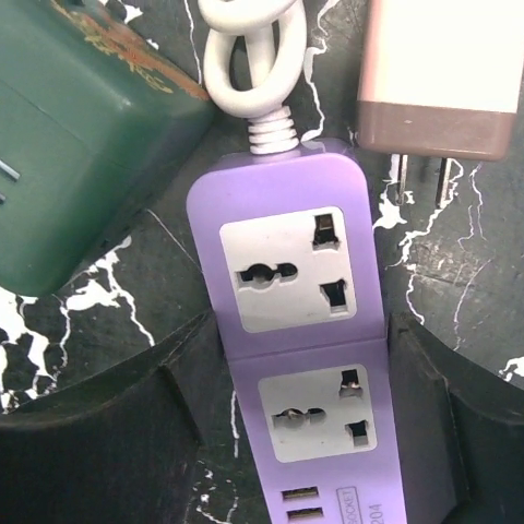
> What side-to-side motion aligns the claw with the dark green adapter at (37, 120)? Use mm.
Seen from the wrist camera, the dark green adapter at (37, 120) is offset from the fingertips by 50 mm left.
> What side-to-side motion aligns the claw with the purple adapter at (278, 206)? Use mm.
Seen from the wrist camera, the purple adapter at (278, 206) is offset from the fingertips by 5 mm left.
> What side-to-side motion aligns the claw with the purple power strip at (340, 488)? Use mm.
Seen from the wrist camera, the purple power strip at (340, 488) is offset from the fingertips by 11 mm right.
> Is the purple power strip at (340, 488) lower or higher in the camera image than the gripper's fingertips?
In the camera image, the purple power strip at (340, 488) appears lower than the gripper's fingertips.
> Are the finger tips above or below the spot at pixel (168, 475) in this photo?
In the photo, the finger tips are above the spot at pixel (168, 475).
